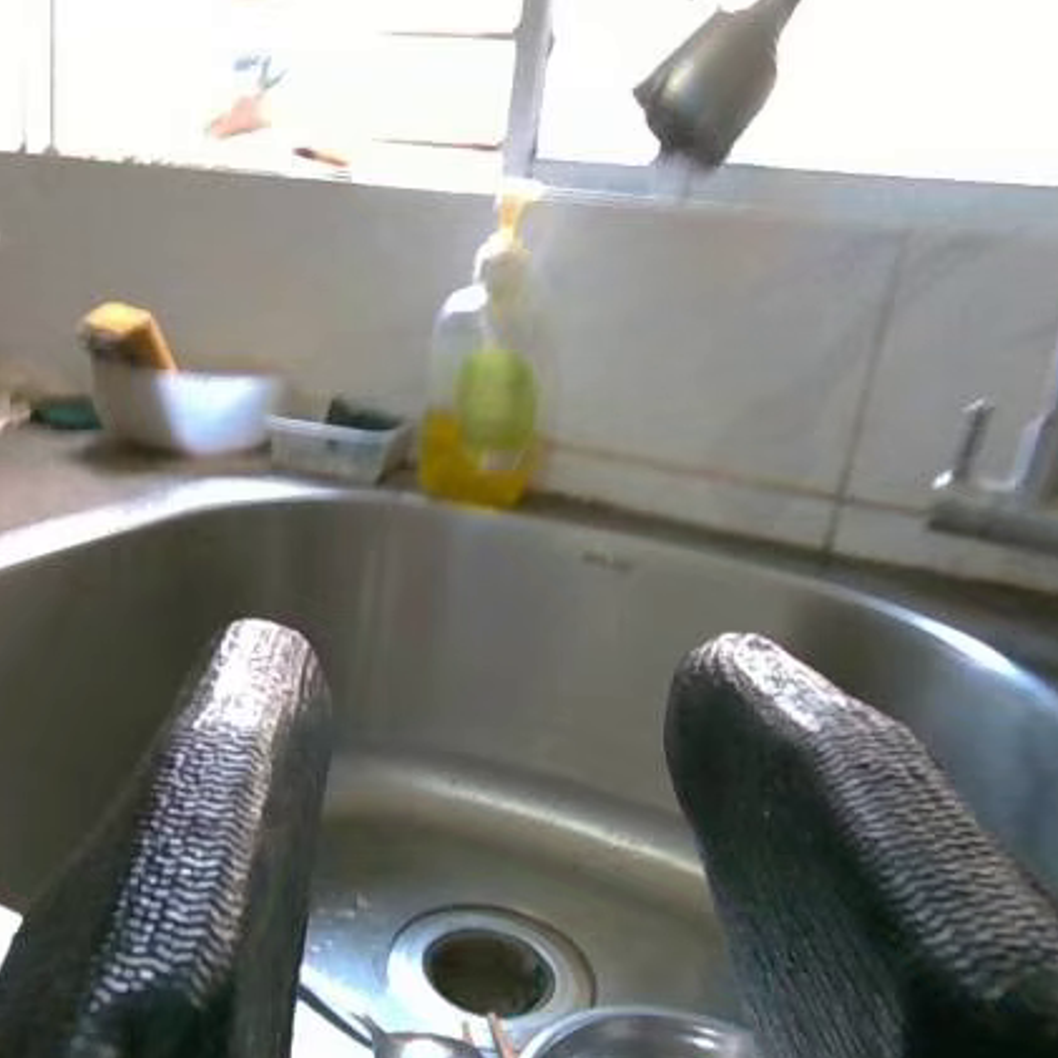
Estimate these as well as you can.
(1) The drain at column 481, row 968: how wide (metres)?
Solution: Looks like 0.067 metres.
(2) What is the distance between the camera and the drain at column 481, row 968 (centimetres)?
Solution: About 53.7 centimetres.
